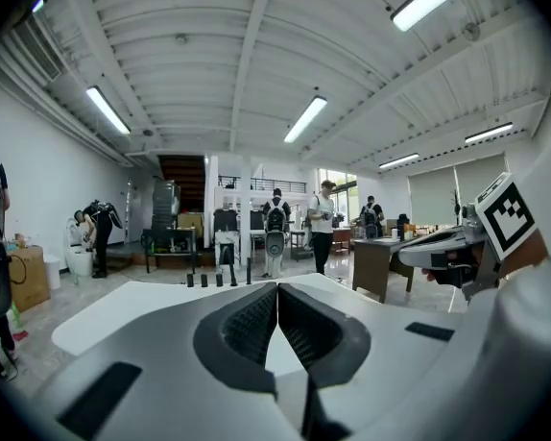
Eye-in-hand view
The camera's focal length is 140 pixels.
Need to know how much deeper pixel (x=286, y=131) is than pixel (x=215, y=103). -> That's about 0.85 m.
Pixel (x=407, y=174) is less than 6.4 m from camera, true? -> yes
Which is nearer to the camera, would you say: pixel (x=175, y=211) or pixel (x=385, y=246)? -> Should be pixel (x=385, y=246).
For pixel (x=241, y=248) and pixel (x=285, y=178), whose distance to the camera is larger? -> Pixel (x=285, y=178), by depth.
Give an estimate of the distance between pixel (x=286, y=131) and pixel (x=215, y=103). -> It's about 1.41 m.
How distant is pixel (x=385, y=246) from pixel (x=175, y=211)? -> About 3.81 m.
